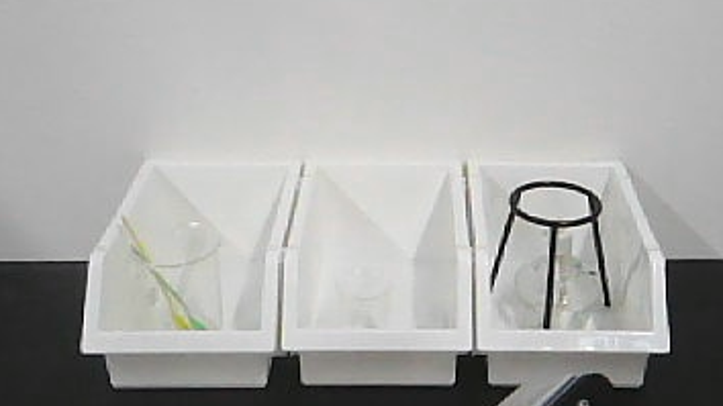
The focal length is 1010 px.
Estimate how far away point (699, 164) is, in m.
0.99
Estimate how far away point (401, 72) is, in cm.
95.8
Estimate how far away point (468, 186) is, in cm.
95.7
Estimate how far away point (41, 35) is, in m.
0.94
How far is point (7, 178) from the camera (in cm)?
100.5
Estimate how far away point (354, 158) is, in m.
0.99
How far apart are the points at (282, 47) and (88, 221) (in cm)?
27.6
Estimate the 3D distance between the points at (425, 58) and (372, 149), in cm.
10.7
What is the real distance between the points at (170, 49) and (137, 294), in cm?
22.9
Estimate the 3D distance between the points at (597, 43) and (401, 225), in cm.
26.1
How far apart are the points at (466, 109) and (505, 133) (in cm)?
4.6
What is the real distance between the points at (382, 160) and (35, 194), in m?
0.35
